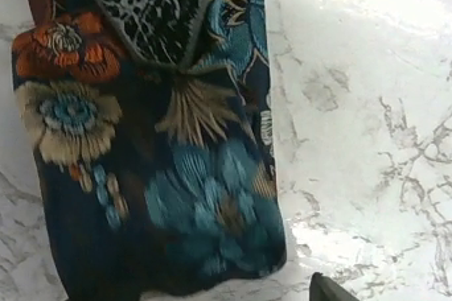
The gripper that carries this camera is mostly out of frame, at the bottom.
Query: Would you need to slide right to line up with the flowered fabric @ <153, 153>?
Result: No.
